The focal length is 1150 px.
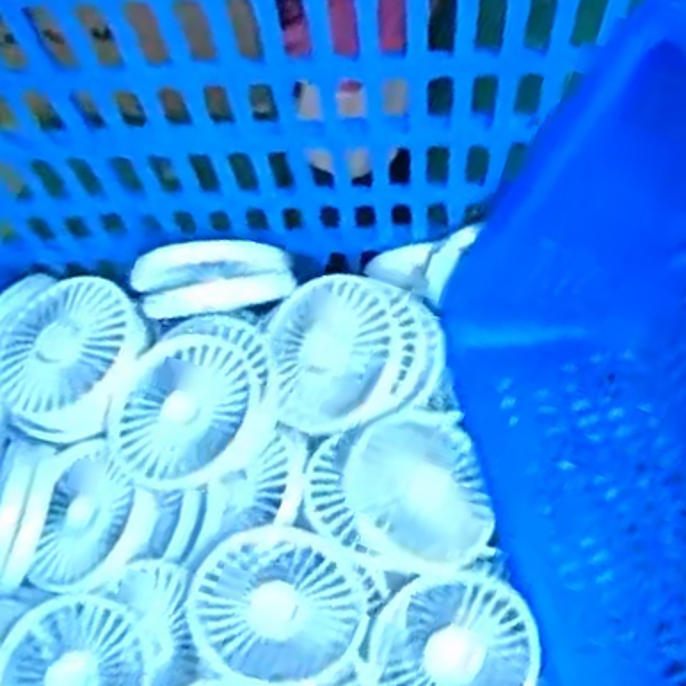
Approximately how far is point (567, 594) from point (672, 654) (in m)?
0.06

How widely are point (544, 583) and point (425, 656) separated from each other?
0.07 m

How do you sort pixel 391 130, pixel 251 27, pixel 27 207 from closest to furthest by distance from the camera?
pixel 251 27 → pixel 391 130 → pixel 27 207

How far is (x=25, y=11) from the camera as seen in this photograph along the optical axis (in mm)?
444

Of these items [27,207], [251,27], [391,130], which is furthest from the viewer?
[27,207]

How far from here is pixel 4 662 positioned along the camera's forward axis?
60.2 centimetres

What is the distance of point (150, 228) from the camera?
61.6 centimetres

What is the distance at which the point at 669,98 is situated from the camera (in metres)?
0.48

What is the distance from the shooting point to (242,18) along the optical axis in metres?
0.45

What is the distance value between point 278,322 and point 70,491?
14.9 centimetres

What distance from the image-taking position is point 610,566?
60.4cm

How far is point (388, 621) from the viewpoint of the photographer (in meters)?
0.60

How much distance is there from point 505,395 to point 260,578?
0.554ft

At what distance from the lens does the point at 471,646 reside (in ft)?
1.92

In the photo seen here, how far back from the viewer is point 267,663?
0.57m

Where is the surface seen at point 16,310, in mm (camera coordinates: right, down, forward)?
(-184, -18, 658)

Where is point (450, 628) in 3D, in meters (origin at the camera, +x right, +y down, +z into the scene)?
(0.056, 0.148, 0.588)

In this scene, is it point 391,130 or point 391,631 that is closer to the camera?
point 391,130

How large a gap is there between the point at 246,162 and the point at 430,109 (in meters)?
0.10

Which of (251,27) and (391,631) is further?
(391,631)

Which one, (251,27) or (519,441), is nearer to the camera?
(251,27)

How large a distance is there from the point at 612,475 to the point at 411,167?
201 mm

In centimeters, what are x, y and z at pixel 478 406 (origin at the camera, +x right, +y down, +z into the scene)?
(7.6, 3.5, 63.7)
